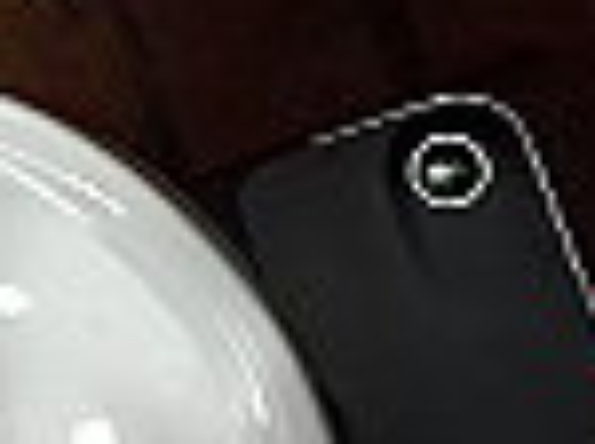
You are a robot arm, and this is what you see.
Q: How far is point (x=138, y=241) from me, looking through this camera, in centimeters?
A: Depth: 11 cm.
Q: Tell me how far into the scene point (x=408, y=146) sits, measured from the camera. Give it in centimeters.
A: Roughly 53 cm.
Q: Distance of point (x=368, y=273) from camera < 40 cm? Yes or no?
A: No
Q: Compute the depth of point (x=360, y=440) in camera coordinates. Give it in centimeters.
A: It's roughly 58 cm from the lens.
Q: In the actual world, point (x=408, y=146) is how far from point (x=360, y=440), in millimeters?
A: About 229 mm.
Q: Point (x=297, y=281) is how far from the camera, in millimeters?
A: Roughly 584 mm.
